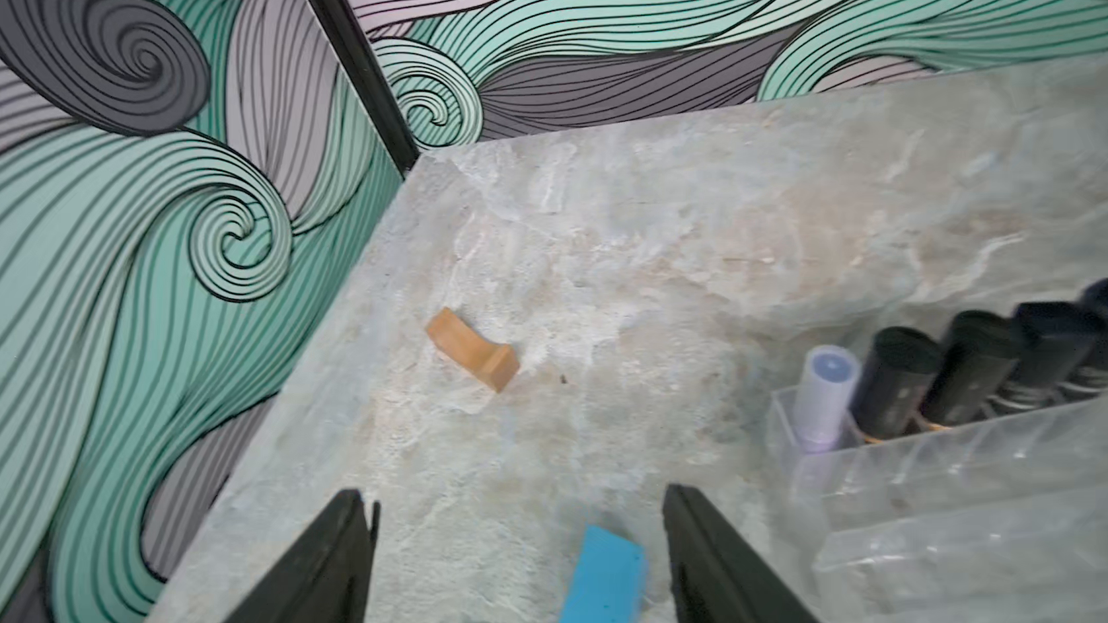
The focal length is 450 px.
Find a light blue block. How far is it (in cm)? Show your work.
Position in the image: (606, 590)
Edge pixels: (570, 585), (639, 605)
Size in pixels = sqrt((639 - 570)**2 + (605 - 585)**2) = 72 px
Actual size ~ 3.1 cm
Distance = focal length * actual size / size in pixels = 450 * 3.1 / 72 = 19.4 cm
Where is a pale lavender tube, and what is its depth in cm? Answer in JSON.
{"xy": [830, 370], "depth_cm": 16.7}
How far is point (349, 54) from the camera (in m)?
0.530
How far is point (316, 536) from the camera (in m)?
0.076
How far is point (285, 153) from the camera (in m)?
0.452
